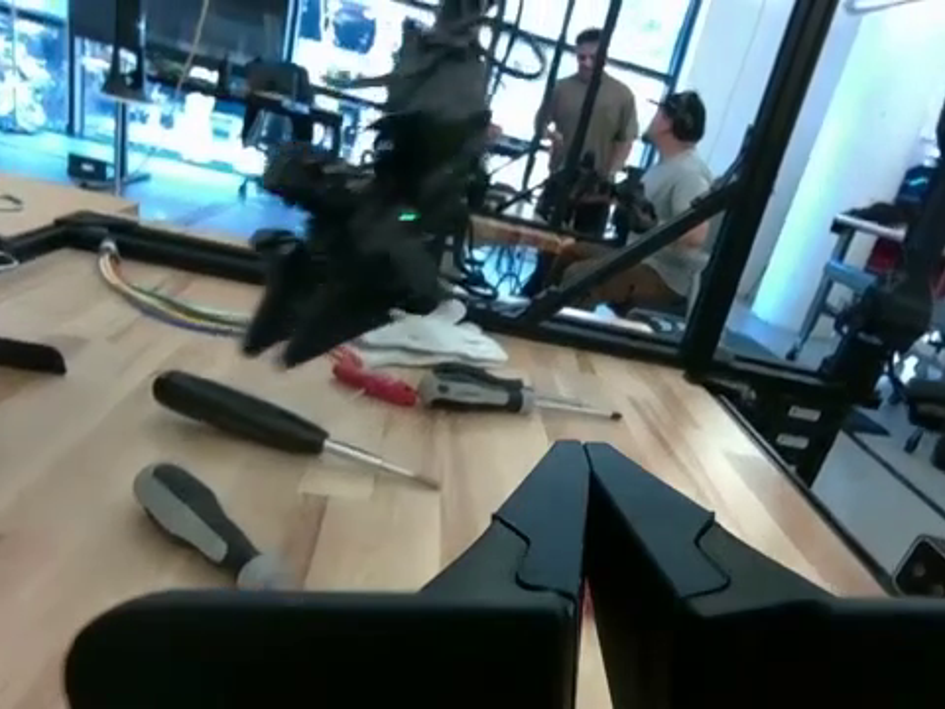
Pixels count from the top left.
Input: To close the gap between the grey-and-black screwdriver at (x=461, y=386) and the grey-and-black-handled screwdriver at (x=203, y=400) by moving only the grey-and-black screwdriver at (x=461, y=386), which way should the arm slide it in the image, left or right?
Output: left
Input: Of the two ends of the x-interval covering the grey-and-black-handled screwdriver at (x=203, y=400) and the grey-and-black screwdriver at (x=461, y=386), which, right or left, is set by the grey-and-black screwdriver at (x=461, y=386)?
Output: right
